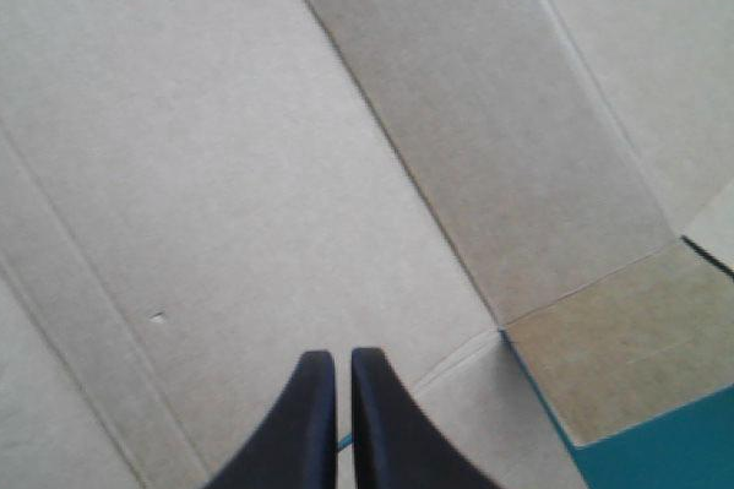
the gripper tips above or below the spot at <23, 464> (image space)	Above
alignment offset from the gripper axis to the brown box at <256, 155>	Left: 3.7 cm / up: 0.8 cm
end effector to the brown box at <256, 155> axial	17.3 cm
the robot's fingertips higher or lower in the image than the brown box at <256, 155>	Lower
